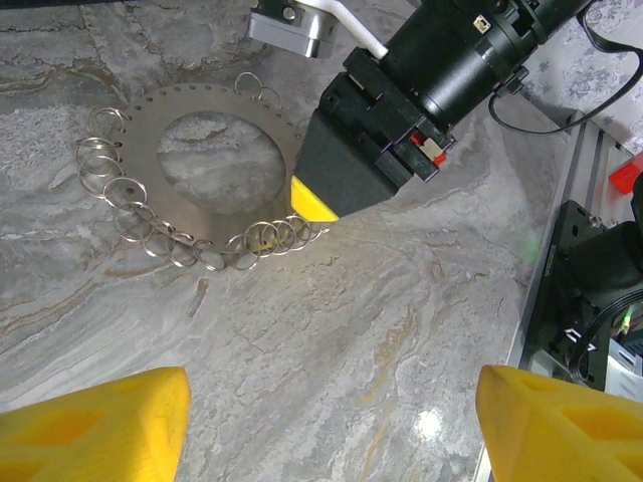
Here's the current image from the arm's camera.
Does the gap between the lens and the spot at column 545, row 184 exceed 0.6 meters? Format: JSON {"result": false}
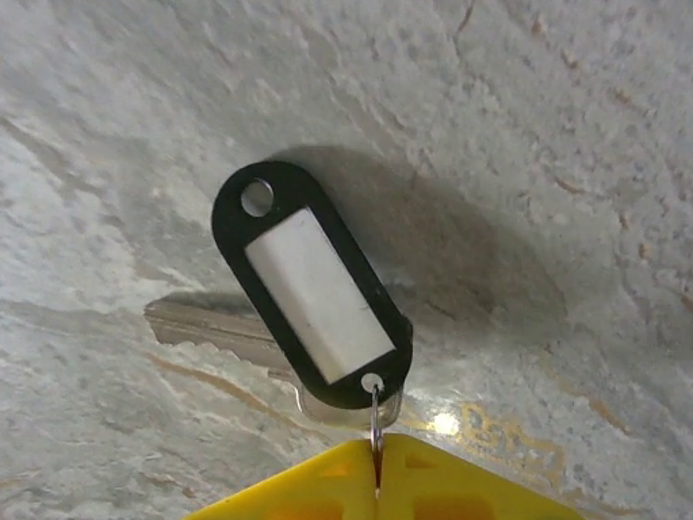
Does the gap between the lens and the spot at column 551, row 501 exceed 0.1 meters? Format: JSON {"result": false}
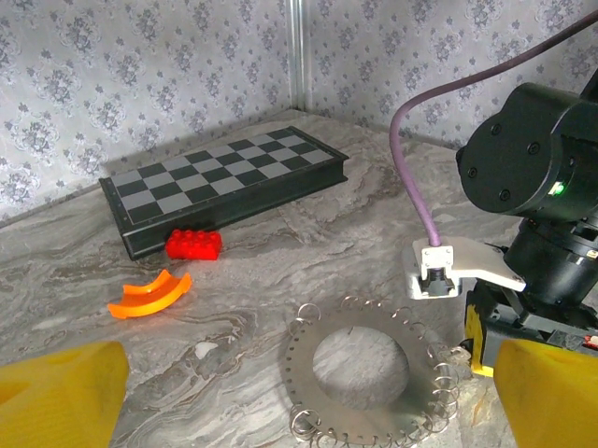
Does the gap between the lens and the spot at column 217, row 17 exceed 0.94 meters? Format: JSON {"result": false}
